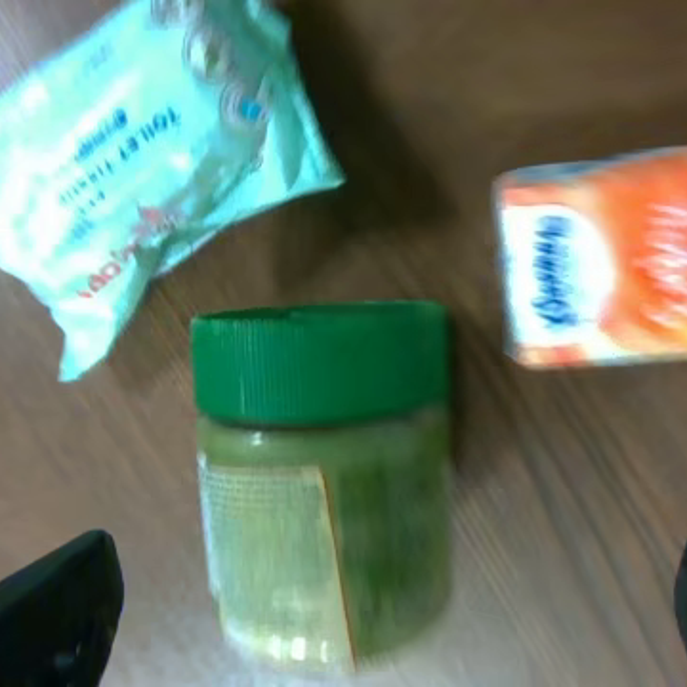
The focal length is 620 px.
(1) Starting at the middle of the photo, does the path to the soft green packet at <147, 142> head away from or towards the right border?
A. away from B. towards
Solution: A
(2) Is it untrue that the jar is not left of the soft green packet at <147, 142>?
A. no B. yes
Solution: A
